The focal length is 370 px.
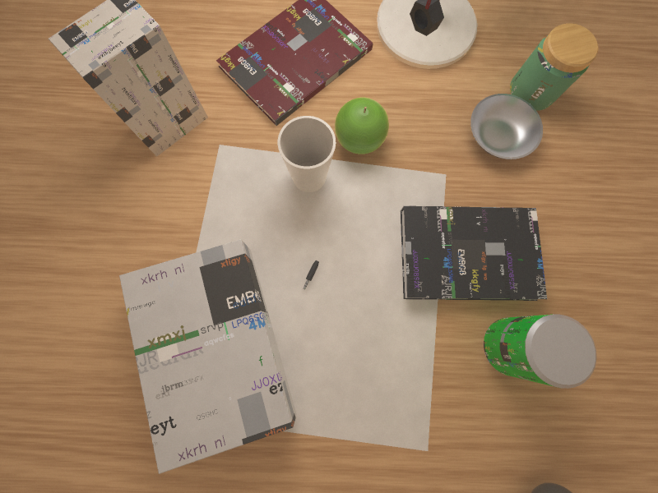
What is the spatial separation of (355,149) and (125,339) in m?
0.392

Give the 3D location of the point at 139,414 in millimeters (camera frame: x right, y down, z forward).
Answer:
(-234, 208, 459)

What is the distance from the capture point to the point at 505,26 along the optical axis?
0.598 meters

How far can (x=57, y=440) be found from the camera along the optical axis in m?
0.451

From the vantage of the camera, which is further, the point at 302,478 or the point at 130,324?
the point at 302,478

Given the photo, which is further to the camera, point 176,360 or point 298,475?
point 298,475

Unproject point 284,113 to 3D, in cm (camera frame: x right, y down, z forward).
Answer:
(-6.5, -19.3, 54.1)

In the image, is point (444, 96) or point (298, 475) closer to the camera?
point (298, 475)

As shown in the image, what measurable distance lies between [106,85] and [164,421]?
1.192 ft

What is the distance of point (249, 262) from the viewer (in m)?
0.457

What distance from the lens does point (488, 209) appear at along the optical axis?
1.653ft

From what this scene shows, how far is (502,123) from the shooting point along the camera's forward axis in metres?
0.555

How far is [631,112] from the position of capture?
0.568 metres

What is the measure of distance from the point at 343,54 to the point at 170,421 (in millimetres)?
542

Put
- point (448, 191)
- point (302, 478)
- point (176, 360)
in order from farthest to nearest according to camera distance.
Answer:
1. point (448, 191)
2. point (302, 478)
3. point (176, 360)

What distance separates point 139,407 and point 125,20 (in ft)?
1.447

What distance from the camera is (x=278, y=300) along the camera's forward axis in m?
0.494

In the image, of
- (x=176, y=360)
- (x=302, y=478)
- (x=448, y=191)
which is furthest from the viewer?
(x=448, y=191)

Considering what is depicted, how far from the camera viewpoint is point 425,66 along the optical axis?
56.9 cm

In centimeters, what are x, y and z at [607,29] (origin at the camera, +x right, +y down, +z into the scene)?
(45.1, -35.2, 60.2)

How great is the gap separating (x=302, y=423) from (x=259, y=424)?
79mm

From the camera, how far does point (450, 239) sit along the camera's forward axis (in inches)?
19.42

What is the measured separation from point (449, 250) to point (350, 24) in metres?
0.381
